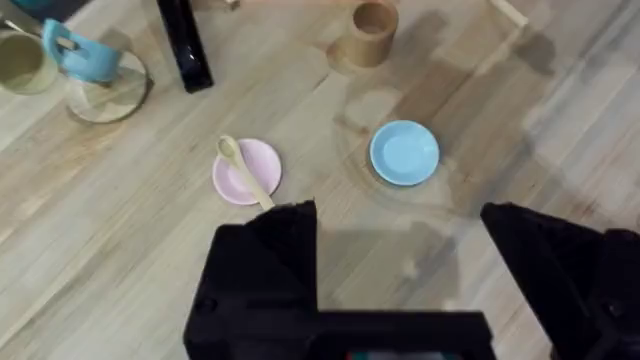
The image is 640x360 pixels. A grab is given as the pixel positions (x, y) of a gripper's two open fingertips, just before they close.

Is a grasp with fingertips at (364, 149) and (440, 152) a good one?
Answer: Yes

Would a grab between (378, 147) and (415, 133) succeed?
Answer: No

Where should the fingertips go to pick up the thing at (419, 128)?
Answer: [[370, 134], [435, 176]]

